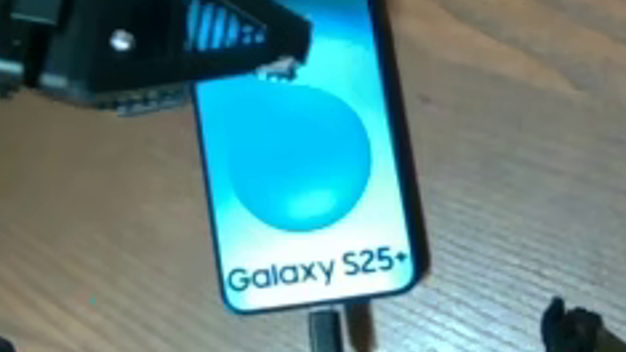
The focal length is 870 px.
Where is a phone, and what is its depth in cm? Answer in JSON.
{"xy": [305, 140], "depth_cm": 33.4}
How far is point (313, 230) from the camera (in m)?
0.331
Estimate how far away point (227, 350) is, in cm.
36.2
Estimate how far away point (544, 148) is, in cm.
30.0
